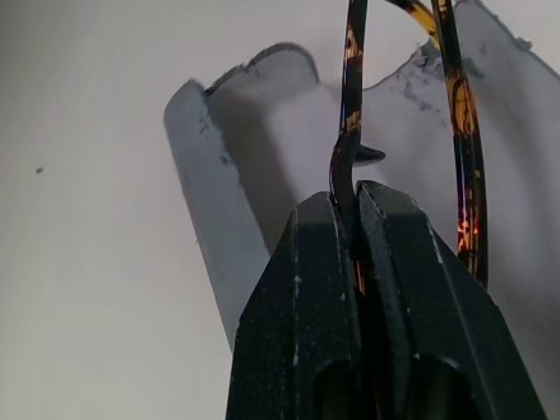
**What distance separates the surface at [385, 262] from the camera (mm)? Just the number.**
70

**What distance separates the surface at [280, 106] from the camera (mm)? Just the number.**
174

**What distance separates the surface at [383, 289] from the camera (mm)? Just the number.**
69

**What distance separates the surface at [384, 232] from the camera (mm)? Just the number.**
74

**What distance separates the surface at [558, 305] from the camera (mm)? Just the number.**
123

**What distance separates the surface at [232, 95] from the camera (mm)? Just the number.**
169

